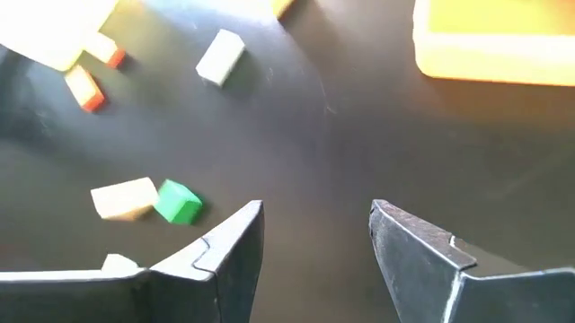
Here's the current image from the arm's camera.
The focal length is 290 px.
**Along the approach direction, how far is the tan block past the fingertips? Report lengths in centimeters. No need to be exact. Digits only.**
20

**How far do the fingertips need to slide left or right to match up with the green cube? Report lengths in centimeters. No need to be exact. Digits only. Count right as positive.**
-13

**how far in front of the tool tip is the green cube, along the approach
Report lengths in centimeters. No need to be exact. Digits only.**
17

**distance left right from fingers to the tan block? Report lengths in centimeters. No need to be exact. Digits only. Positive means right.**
-20

